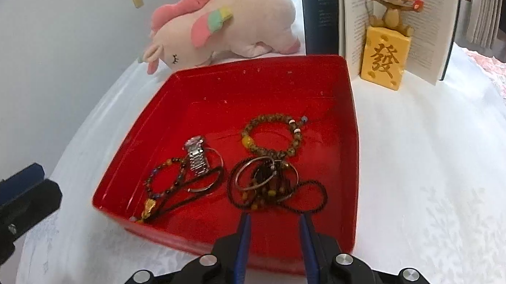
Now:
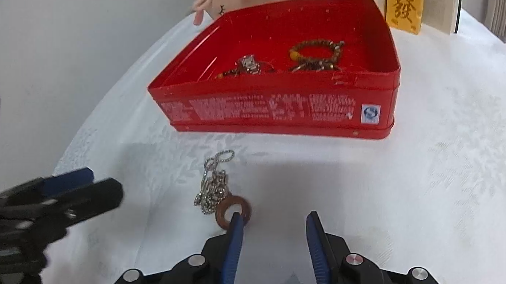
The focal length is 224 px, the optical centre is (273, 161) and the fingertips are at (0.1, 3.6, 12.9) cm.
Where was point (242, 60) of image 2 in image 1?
[189, 146]
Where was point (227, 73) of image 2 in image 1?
[175, 161]
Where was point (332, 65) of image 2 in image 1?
[287, 163]
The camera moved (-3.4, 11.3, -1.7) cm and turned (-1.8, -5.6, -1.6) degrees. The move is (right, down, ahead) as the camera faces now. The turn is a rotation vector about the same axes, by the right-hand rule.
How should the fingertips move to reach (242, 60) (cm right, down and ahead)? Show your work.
In image 1: (189, 146)
Lens distortion: too large to triangulate
Estimated depth ≈ 28.3 cm
Right of the camera ≈ -4.3 cm
Down from the camera ≈ -13.9 cm
From the fingertips = (right, down, depth) - fingertips = (-4.3, -13.9, 28.3) - (0.1, 3.6, 12.9) = (-4.4, -17.5, 15.4) cm
Between the fingers? no
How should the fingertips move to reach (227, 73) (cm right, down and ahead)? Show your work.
In image 1: (175, 161)
Lens distortion: too large to triangulate
Estimated depth ≈ 29.7 cm
Right of the camera ≈ -6.6 cm
Down from the camera ≈ -12.5 cm
From the fingertips = (right, down, depth) - fingertips = (-6.6, -12.5, 29.7) - (0.1, 3.6, 12.9) = (-6.7, -16.1, 16.8) cm
Between the fingers? no
